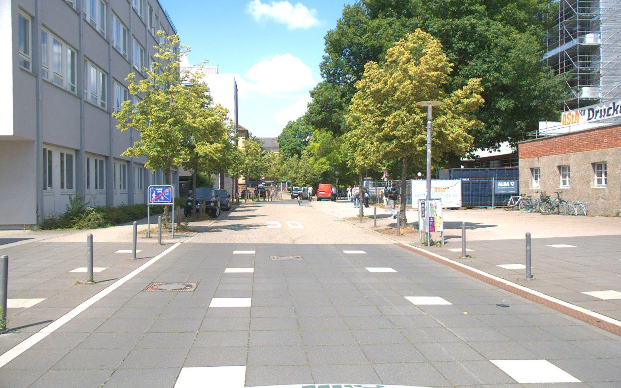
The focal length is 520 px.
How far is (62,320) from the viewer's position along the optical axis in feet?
19.9

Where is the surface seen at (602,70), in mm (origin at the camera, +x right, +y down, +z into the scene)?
(25449, -10139, 46339)

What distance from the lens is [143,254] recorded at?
40.2ft

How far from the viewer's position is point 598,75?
1816 inches

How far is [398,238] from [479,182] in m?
20.2

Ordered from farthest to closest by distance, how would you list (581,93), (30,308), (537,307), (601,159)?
(581,93) → (601,159) → (537,307) → (30,308)

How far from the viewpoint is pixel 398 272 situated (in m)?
10.2

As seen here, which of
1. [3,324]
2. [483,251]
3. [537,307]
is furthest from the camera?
[483,251]

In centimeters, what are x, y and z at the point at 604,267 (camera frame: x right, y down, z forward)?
(566, 143, 1021)

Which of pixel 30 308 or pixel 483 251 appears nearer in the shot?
pixel 30 308

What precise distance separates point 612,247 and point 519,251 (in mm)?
2444

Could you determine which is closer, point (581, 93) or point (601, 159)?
point (601, 159)

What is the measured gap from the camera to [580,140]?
1048 inches

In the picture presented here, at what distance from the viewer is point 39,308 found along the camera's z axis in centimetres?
664

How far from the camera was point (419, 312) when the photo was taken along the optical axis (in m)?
6.81

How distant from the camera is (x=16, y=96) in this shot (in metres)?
17.4

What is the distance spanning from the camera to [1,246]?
531 inches

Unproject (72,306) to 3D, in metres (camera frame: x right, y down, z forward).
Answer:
(-3.18, 1.44, 6.83)

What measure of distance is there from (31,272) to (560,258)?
10828mm

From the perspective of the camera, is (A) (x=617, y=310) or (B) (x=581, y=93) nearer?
(A) (x=617, y=310)

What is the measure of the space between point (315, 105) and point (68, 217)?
2994 centimetres

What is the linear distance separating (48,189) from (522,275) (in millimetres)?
18116

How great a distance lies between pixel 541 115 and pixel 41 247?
3447 centimetres
